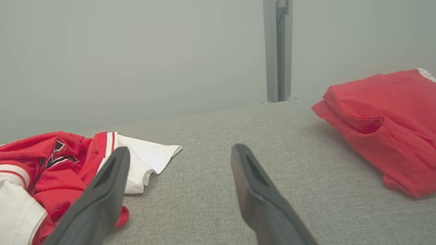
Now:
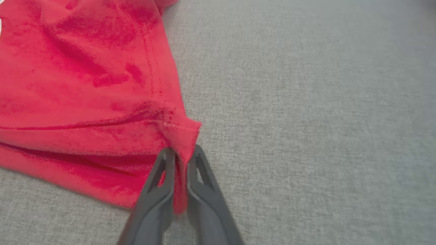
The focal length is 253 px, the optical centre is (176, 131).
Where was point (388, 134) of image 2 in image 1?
hidden
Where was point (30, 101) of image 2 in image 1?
out of view
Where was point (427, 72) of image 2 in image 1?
[317, 188]
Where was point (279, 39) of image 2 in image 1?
[227, 176]
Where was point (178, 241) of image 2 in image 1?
out of view
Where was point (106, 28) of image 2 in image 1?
hidden
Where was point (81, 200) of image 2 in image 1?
out of view
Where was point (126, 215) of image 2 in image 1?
out of view
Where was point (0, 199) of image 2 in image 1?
out of view
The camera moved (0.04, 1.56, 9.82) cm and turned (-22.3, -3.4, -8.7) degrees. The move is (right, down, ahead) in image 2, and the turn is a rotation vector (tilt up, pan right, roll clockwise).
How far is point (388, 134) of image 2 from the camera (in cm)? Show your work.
In image 1: hidden, so can't triangulate
Depth: about 11.9 cm
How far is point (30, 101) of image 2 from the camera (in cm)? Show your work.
In image 1: out of view, so can't triangulate
Depth: about 13.9 cm
